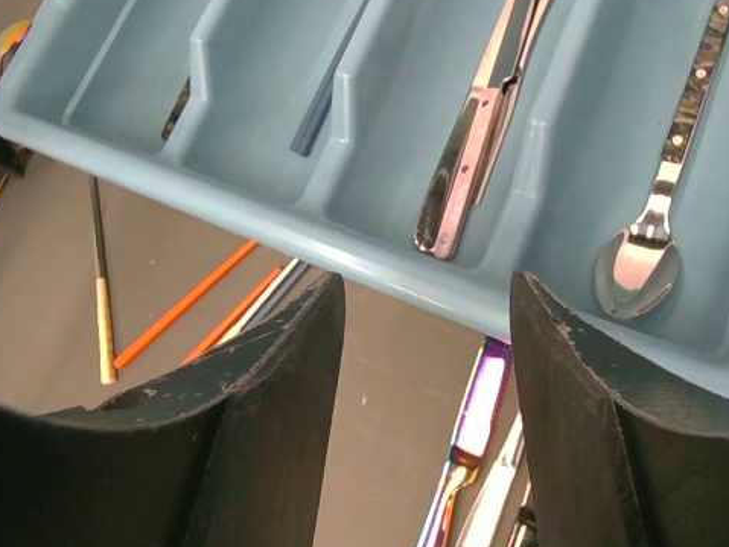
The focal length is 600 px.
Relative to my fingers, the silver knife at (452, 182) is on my right.
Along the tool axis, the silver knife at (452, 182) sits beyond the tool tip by 7 inches.
